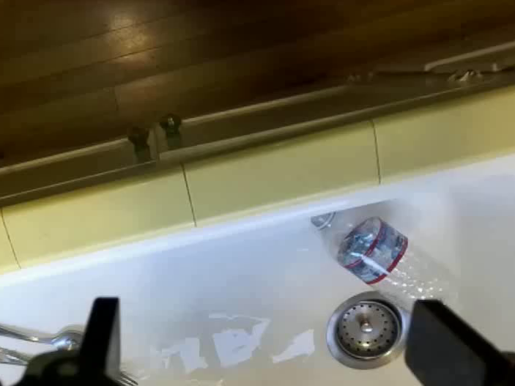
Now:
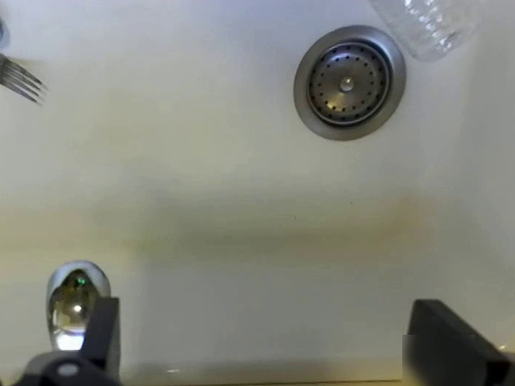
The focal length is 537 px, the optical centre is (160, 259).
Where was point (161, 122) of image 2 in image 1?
[229, 381]
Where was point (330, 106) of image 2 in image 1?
[356, 341]
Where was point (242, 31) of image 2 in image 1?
[279, 310]
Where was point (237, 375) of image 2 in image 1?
out of view
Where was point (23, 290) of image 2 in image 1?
out of view
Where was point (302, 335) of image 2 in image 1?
out of view
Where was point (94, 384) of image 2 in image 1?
on the gripper
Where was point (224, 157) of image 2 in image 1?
out of view
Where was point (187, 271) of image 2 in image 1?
out of view
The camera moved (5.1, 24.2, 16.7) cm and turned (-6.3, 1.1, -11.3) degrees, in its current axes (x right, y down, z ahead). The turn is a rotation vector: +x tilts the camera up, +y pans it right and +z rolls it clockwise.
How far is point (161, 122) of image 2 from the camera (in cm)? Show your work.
In image 1: (229, 381)
Lens distortion: small
With the camera's turn undone = (229, 381) rotated by (6.3, -1.1, 11.3) degrees = (198, 330)
Disparity in y = 330 − 122 = 208 px
Pixels from centre = 330 − 259 = 71 px
Depth = (focal length × move down − pixels from centre × move ahead) / disparity = (537 × 24.2 − 71 × 16.7) / 208 = (12995.4 − 1185.7) / 208 = 11809.7 / 208 = 56.8 cm
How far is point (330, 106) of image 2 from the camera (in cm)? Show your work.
In image 1: (356, 341)
Lens distortion: small
With the camera's turn undone = (356, 341) rotated by (6.3, -1.1, 11.3) degrees = (328, 316)
Disparity in y = 316 − 106 = 210 px
Pixels from centre = 316 − 259 = 57 px
Depth = (focal length × move down − pixels from centre × move ahead) / disparity = (537 × 24.2 − 57 × 16.7) / 210 = (12995.4 − 951.9) / 210 = 12043.5 / 210 = 57.4 cm
